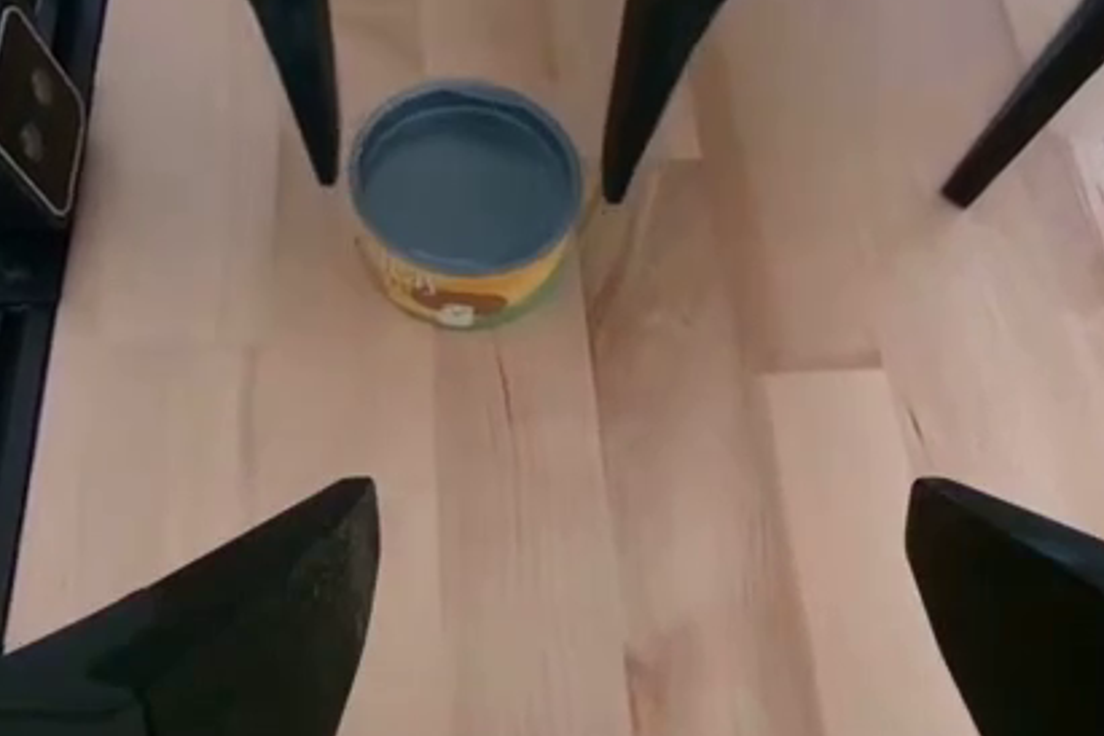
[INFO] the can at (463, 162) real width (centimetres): 6.1
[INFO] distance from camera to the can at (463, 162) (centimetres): 24.2
